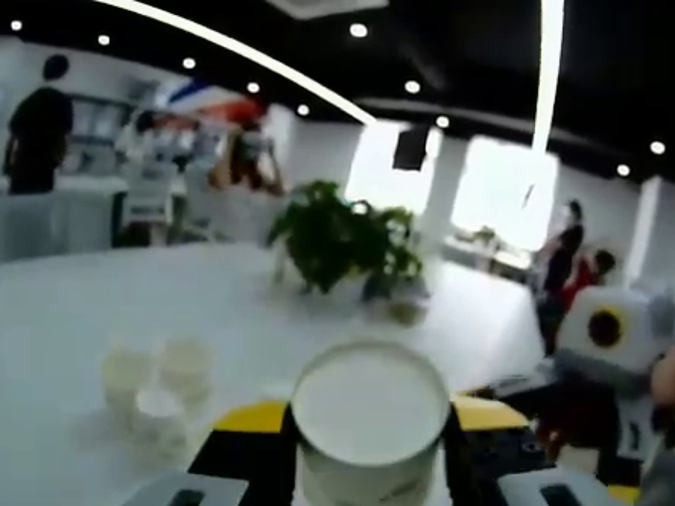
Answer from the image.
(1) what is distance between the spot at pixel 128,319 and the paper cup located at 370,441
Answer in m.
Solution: A string stretched from the spot at pixel 128,319 to the paper cup located at 370,441 would measure 0.604 m.
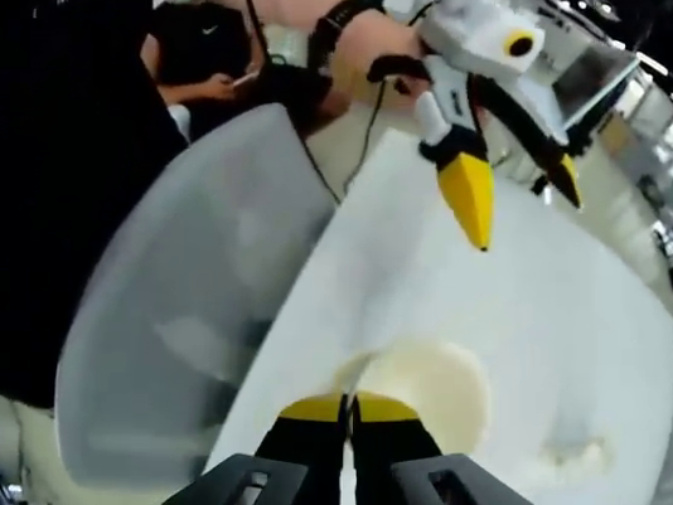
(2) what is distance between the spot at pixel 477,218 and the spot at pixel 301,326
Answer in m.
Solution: A string stretched from the spot at pixel 477,218 to the spot at pixel 301,326 would measure 0.225 m.
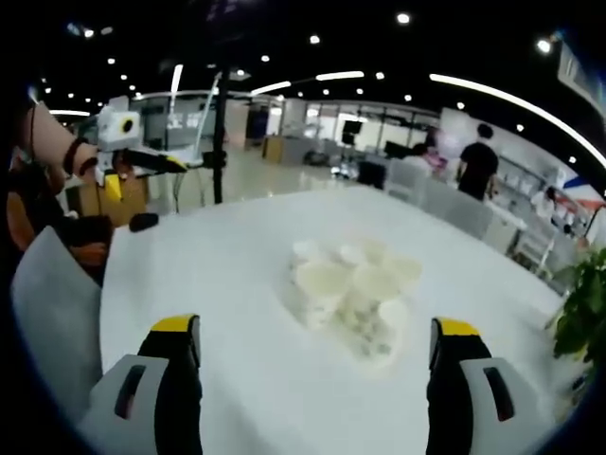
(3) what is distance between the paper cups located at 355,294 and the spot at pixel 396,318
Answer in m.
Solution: A string stretched from the paper cups located at 355,294 to the spot at pixel 396,318 would measure 0.068 m.
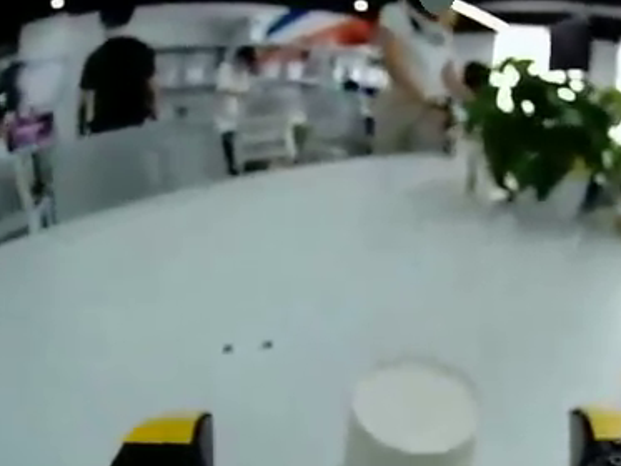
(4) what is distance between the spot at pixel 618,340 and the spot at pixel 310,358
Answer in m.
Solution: A string stretched from the spot at pixel 618,340 to the spot at pixel 310,358 would measure 0.300 m.
